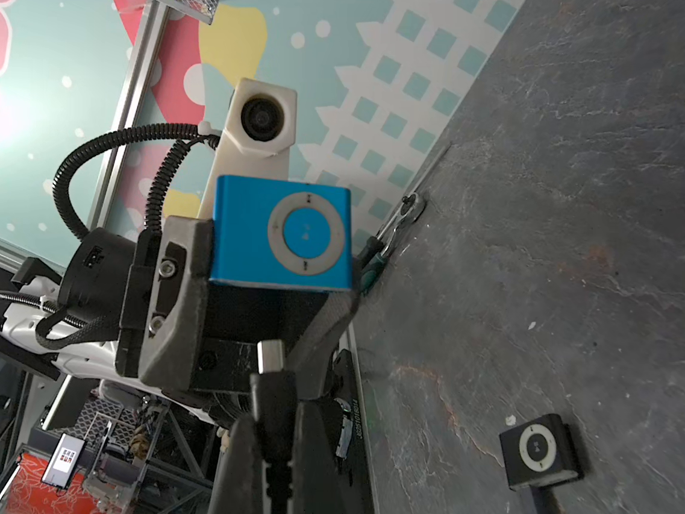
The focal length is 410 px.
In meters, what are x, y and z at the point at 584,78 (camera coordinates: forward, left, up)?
(0.352, -0.187, 0.135)

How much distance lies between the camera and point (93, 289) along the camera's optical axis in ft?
0.711

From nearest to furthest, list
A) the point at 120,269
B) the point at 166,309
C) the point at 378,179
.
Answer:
1. the point at 166,309
2. the point at 120,269
3. the point at 378,179

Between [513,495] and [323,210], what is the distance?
237 mm

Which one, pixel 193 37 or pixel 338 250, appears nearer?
pixel 338 250

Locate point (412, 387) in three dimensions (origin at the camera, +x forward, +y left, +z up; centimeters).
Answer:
(40.0, -5.8, -10.8)

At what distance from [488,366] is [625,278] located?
4.14 inches

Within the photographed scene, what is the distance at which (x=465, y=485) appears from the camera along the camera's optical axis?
308 mm

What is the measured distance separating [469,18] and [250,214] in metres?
0.575

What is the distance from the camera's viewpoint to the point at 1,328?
13.20 inches

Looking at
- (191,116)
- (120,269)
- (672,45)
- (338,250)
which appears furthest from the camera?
(191,116)

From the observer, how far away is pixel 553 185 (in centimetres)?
33.8

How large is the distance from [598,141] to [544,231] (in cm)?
6.7

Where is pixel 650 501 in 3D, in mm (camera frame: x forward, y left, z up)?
(217, -131, -98)

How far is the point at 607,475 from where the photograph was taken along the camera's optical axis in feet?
0.775

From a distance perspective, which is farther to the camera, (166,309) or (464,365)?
(464,365)

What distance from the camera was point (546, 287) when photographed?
30.9cm

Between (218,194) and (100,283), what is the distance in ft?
0.523

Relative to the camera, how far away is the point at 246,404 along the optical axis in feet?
0.627

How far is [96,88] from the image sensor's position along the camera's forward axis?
54.9 cm

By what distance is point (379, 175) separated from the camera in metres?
0.661

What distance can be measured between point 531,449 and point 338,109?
18.66 inches

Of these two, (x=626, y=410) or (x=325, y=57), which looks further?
(x=325, y=57)
